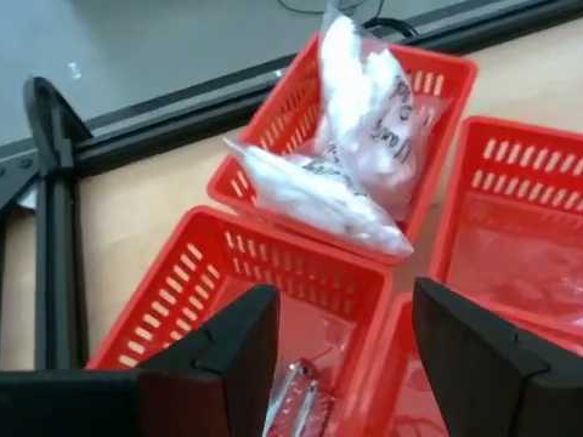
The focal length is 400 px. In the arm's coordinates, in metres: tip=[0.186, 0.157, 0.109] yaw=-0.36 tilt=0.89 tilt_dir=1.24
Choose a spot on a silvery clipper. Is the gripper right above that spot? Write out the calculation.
Silvery clipper: at (304, 408)
Going straight down, the gripper lands at: (336, 371)
Gap right in the picture: about -0.018 m
Gap up in the picture: about -0.018 m
Picture right, in the arm's axes = (cos(yaw), sin(yaw)) = (cos(-0.36), sin(-0.36)) = (0.936, -0.352)
Picture up, in the arm's axes = (-sin(yaw), cos(yaw)) = (0.352, 0.936)
Move = gap right * picture right + gap up * picture up = -0.018 * (0.936, -0.352) + (-0.018) * (0.352, 0.936) = (-0.023, -0.011) m
New position = tip + move = (0.186, 0.157) + (-0.023, -0.011) = (0.163, 0.146) m
Distance to move = sqrt((-0.023)^2 + (-0.011)^2) = 0.025 m
Lined up (within 0.02 m)? 0.025 >= 0.02, so no
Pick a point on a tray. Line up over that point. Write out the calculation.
Tray: at (317, 279)
Going straight down, the gripper lands at: (336, 371)
Gap right in the picture: about -0.009 m
Gap up in the picture: about 0.041 m
Picture right, in the arm's axes = (cos(yaw), sin(yaw)) = (cos(-0.36), sin(-0.36)) = (0.936, -0.352)
Picture up, in the arm's axes = (-sin(yaw), cos(yaw)) = (0.352, 0.936)
Move = gap right * picture right + gap up * picture up = -0.009 * (0.936, -0.352) + 0.041 * (0.352, 0.936) = (0.006, 0.042) m
New position = tip + move = (0.186, 0.157) + (0.006, 0.042) = (0.192, 0.199) m
Distance to move = sqrt(0.006^2 + 0.042^2) = 0.042 m
Already lined up (within 0.02 m)? 0.042 >= 0.02, so no
